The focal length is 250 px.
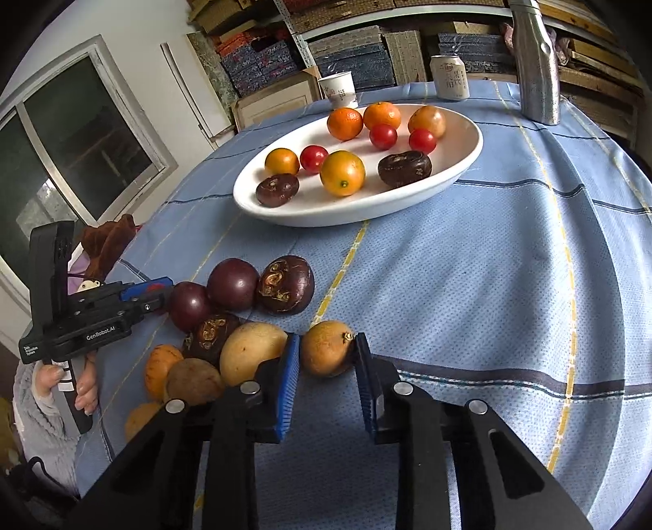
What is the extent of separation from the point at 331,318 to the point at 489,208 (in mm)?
141

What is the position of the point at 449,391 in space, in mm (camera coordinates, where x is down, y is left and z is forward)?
(52, -55, 96)

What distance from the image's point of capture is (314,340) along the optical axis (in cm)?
11.6

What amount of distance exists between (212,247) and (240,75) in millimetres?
1672

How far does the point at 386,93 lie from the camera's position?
43.8cm

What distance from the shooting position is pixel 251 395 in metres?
0.074

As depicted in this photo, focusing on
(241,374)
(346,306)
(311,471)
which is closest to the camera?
(311,471)

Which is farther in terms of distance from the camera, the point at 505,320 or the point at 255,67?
the point at 255,67

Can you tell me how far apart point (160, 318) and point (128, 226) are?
0.658 m

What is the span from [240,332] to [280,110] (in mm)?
1485

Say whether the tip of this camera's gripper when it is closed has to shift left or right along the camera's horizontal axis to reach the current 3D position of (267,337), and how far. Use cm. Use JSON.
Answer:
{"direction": "left", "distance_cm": 3.2}

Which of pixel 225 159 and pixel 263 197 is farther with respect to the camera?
pixel 225 159

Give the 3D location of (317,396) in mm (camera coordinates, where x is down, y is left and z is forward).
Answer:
(60, 5, 117)

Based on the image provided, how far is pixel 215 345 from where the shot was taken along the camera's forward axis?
0.137 m

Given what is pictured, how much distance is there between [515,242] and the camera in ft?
0.423

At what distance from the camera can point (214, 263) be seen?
0.751ft

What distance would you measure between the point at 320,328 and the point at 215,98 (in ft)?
5.807

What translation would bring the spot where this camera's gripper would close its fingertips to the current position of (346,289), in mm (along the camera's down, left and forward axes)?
(-29, -11, 27)

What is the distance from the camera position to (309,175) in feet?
0.826

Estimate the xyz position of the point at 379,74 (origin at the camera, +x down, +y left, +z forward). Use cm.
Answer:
(-104.7, -26.5, 95.7)

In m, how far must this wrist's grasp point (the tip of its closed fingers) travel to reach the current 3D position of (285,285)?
0.045

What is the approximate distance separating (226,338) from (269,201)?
0.133 m

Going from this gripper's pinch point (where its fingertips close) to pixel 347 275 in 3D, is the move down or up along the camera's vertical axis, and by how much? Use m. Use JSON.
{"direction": "up", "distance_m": 0.038}

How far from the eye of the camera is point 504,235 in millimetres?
136

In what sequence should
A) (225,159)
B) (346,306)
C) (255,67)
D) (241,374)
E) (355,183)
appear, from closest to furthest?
(241,374) < (346,306) < (355,183) < (225,159) < (255,67)

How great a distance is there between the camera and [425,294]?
0.135m

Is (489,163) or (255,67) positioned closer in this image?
(489,163)
